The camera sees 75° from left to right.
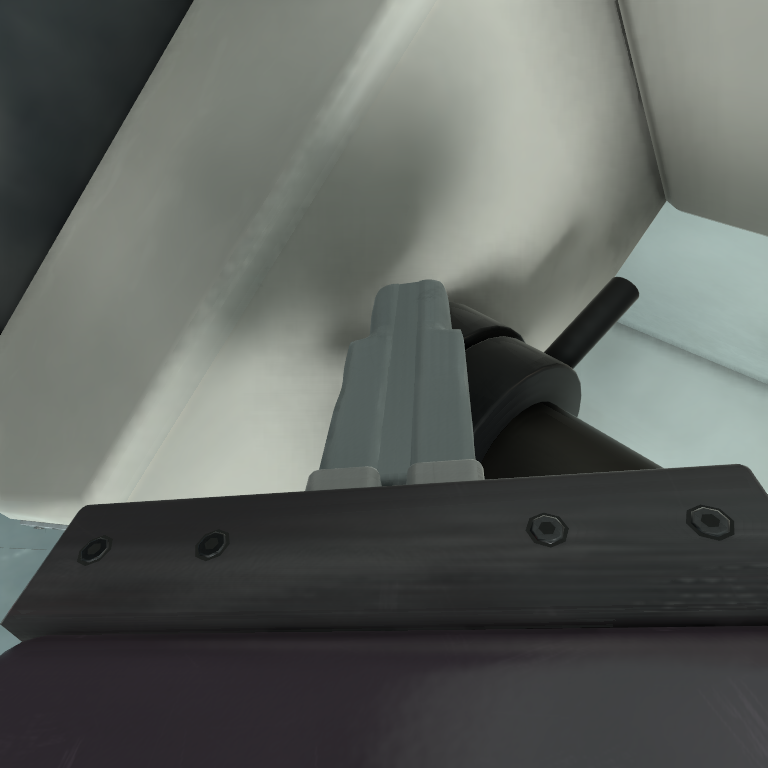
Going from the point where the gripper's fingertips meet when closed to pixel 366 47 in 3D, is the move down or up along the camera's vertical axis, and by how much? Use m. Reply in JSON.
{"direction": "up", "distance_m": 0.085}

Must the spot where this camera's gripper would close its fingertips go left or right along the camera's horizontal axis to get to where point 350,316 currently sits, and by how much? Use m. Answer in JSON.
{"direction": "left", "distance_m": 0.023}

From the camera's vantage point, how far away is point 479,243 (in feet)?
0.720

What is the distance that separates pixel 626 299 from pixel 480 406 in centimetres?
8.8

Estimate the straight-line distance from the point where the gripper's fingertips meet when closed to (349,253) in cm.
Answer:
4.5

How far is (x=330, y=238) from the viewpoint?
0.171m

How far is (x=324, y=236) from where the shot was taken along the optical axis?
0.554 feet

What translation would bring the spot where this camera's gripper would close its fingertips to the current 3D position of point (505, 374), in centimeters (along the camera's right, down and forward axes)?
(3.4, 1.5, 2.8)

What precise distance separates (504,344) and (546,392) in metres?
0.025

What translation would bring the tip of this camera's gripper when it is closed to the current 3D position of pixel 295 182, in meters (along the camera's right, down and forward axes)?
(-0.038, -0.045, 0.004)

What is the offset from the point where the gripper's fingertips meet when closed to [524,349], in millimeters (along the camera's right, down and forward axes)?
(45, 5, 43)

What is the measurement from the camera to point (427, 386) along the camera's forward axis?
10.1 cm

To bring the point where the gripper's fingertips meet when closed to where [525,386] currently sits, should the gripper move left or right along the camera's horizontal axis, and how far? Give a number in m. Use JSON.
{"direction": "right", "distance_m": 0.041}

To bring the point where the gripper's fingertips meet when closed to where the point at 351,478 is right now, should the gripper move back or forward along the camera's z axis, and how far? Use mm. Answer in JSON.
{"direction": "back", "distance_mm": 69}

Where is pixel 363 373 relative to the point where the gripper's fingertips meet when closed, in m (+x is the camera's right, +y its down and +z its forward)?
(-0.014, 0.016, -0.042)

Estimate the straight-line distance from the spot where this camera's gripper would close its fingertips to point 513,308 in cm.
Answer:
12.4

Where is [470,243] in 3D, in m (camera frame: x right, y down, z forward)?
(0.037, -0.061, 0.216)

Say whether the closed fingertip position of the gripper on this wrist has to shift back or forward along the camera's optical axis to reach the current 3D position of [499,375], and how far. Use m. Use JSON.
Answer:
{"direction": "forward", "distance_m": 0.028}

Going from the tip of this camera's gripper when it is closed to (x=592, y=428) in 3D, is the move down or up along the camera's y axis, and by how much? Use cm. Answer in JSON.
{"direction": "down", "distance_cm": 3.5}
